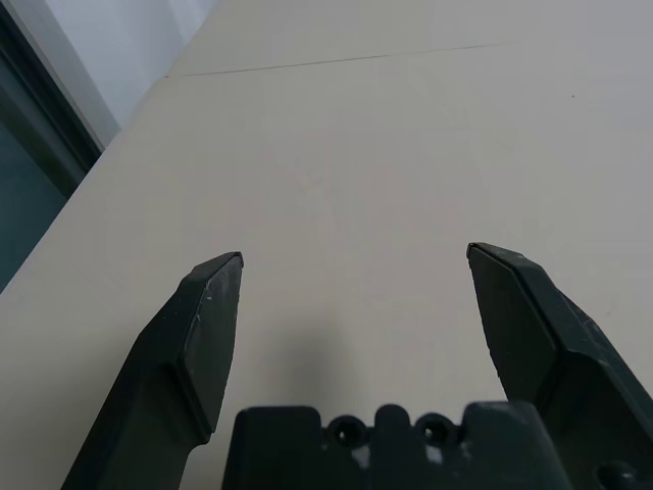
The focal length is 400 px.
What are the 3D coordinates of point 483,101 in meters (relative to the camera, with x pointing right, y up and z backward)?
(0.130, 0.123, -0.339)

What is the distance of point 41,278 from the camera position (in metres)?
0.258

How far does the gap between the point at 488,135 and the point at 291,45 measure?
0.289m

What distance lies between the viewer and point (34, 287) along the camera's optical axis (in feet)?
0.828

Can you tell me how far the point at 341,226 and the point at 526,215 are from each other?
0.113 meters

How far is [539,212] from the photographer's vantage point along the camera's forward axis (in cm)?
24.3

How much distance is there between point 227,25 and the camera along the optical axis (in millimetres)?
566

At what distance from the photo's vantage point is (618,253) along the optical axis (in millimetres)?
215

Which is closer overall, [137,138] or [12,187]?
[137,138]

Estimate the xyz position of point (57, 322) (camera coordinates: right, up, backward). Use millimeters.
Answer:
(-158, -43, -230)

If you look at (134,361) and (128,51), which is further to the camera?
(128,51)

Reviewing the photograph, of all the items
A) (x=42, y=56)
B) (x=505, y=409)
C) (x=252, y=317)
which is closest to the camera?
(x=505, y=409)

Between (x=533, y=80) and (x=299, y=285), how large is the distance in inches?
11.33

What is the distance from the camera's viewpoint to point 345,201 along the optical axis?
0.272 meters

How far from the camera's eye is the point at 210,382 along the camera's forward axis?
0.091 metres

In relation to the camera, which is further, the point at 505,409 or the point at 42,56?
the point at 42,56

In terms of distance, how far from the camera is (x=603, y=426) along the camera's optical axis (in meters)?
0.069

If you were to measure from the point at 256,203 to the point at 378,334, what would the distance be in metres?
0.134

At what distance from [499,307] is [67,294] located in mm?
249

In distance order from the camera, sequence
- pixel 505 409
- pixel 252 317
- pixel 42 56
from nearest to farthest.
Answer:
pixel 505 409
pixel 252 317
pixel 42 56

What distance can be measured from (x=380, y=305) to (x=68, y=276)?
0.655ft

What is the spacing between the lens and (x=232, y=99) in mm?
400

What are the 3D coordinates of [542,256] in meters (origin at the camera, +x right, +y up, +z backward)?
(0.117, -0.005, -0.220)
